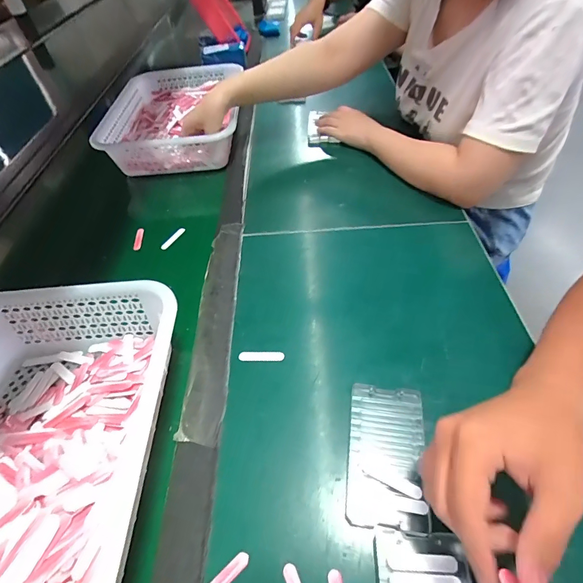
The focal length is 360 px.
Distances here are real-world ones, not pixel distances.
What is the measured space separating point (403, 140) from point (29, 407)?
66.8 cm

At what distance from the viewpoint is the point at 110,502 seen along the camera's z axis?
27.6 cm

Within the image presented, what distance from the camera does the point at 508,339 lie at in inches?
16.02

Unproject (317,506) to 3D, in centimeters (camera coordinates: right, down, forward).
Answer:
(2.3, 19.0, 31.5)

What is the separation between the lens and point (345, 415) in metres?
0.368

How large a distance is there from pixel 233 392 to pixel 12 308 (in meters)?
0.273

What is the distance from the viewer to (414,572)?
0.269 metres

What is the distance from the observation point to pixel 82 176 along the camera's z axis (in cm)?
63.2

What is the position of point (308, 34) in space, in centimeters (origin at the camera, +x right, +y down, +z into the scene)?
(5.6, -85.8, 118.9)

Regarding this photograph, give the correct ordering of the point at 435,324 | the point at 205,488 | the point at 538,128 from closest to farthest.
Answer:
the point at 205,488, the point at 435,324, the point at 538,128

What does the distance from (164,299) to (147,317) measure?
0.175ft

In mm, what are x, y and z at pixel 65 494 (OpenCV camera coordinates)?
(-178, 159, 280)

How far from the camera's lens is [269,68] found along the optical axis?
695 millimetres

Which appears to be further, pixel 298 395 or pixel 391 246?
pixel 391 246

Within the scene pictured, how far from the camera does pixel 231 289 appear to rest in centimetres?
48.1

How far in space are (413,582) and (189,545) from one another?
0.593ft

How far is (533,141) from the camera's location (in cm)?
50.2

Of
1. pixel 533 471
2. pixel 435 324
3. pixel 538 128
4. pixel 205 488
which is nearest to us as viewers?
pixel 533 471

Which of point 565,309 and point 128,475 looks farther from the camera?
point 565,309

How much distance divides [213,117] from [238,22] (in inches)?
29.39

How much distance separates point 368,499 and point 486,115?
513 mm

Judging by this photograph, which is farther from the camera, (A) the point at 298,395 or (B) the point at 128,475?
(A) the point at 298,395

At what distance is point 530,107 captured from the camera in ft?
1.584
